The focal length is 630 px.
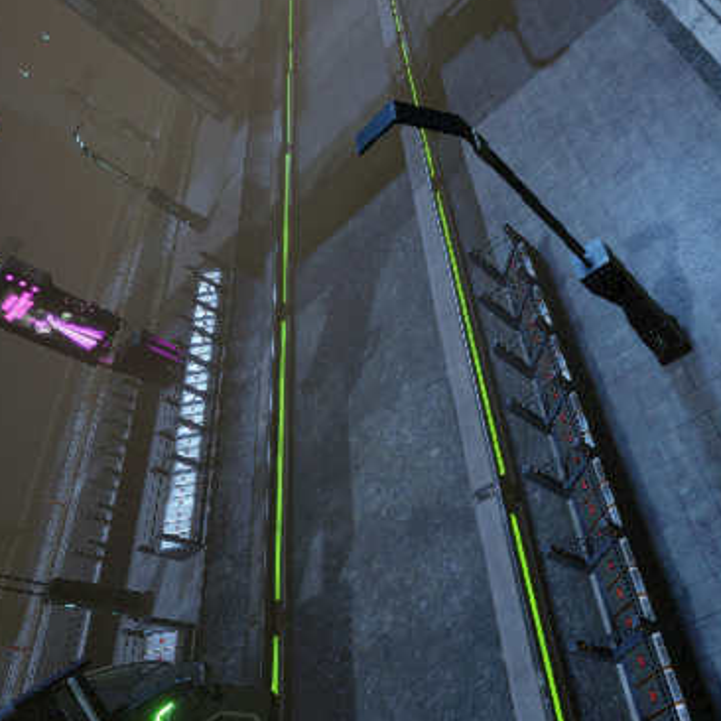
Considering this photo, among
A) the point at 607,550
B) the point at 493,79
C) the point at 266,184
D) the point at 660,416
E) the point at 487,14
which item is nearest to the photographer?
the point at 607,550

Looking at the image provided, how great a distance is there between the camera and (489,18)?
58.8ft

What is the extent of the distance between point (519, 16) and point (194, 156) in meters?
22.5

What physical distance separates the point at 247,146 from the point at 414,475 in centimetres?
2068

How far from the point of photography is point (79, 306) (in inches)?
778

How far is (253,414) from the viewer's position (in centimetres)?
1963

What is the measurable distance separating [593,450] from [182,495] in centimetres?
1260

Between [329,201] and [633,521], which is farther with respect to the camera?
[329,201]

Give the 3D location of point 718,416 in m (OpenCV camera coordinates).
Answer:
(4.94, 0.78, 8.00)

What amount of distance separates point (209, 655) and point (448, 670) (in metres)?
6.61

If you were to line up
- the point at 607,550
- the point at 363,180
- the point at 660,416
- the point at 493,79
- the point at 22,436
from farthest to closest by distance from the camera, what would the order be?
the point at 22,436 > the point at 363,180 > the point at 493,79 > the point at 660,416 > the point at 607,550

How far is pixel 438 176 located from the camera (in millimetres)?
17988

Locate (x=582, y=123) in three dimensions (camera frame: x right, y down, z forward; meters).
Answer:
(4.73, -5.01, 12.88)

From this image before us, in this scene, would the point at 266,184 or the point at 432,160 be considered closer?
the point at 432,160

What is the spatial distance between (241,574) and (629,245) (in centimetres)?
1210

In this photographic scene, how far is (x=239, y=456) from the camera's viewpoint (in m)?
18.7

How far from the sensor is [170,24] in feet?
209

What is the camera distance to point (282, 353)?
20171 millimetres

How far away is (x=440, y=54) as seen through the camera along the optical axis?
758 inches

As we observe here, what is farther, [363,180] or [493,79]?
[363,180]

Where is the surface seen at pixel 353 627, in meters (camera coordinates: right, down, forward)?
(-0.06, 5.55, 13.09)

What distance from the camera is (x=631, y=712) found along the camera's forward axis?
23.8 ft

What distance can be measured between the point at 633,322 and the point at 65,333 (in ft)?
56.7
